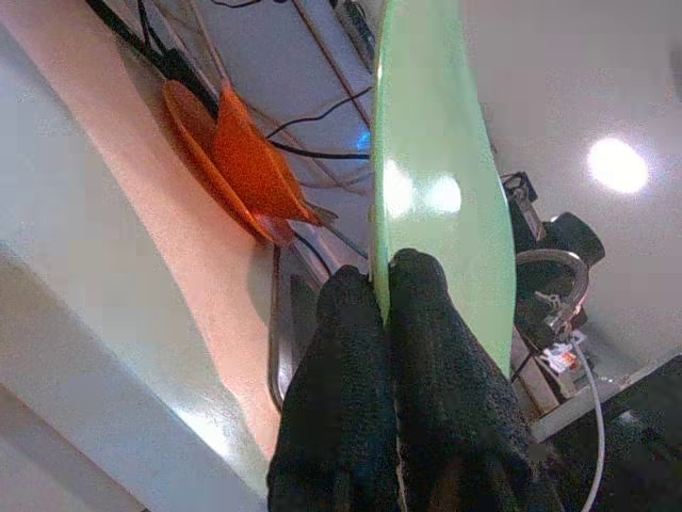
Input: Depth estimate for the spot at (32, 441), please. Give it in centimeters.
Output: 16.9 cm
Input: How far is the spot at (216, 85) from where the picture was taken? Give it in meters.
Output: 0.608 m
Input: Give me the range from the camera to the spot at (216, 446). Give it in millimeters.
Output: 183 mm
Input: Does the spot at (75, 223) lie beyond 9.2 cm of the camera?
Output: yes
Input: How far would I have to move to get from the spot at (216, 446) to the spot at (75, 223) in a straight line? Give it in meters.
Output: 0.112 m
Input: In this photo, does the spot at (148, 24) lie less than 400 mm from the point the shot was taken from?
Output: no
